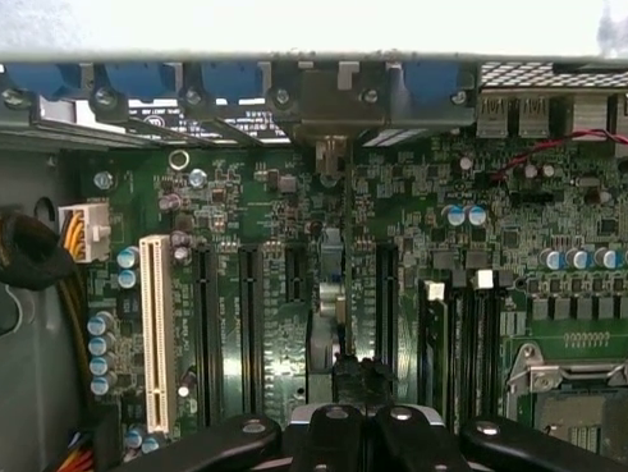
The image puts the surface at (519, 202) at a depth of 22.4 centimetres.
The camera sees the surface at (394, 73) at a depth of 11.2 centimetres.
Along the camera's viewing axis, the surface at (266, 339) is 23.4 centimetres out.
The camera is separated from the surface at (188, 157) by 22.4 centimetres.
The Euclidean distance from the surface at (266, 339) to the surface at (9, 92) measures 15.2 centimetres.
